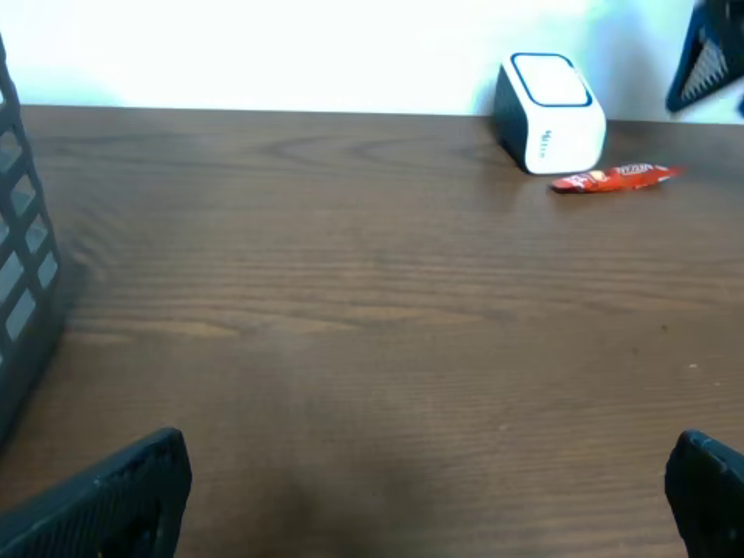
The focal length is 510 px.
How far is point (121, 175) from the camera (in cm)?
43.5
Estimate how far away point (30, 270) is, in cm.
24.3
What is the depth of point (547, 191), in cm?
49.2
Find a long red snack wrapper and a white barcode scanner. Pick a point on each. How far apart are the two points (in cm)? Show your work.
Long red snack wrapper: at (630, 177), depth ≈ 50.5 cm
White barcode scanner: at (551, 121), depth ≈ 48.1 cm
Difference across the image ≈ 9.8 cm
Depth difference = 50.5 − 48.1 = 2.4 cm
Straight-line distance = √(difference across the image² + depth difference²) = √(9.8² + 2.4²) = 10.1 cm
